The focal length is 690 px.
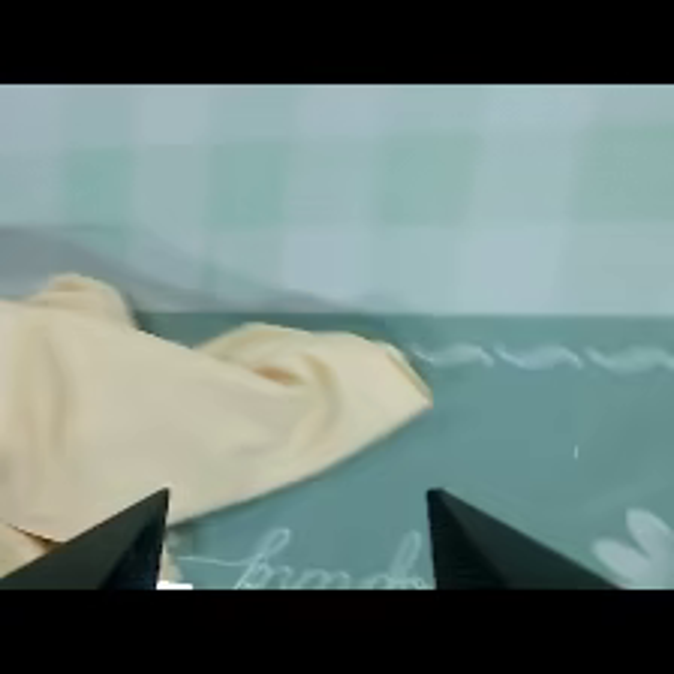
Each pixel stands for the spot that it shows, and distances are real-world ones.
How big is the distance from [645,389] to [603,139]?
0.340ft

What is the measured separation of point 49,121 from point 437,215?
0.203m

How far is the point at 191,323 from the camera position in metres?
0.355

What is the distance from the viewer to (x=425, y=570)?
34.7 cm

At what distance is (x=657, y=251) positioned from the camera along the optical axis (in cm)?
27.8

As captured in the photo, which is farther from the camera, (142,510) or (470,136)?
(470,136)

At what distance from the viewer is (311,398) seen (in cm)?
33.4

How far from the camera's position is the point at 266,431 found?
0.347 metres

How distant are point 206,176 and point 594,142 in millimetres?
172

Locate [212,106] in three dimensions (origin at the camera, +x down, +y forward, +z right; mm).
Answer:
(-126, 325, -38)

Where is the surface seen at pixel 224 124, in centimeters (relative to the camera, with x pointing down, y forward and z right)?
(-11.8, 32.6, -3.2)

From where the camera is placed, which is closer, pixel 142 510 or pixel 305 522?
pixel 142 510

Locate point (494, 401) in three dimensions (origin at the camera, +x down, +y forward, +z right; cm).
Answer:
(1.2, 31.1, 9.1)

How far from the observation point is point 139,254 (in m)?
0.356

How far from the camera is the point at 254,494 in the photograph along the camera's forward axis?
36.3 cm

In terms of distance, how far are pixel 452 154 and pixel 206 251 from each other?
12.6 centimetres

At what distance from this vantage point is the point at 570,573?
13.9 centimetres

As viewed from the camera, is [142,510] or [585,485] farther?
[585,485]

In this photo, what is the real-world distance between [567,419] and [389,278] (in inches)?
3.94

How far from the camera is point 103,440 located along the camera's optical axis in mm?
379

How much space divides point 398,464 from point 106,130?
0.721 feet
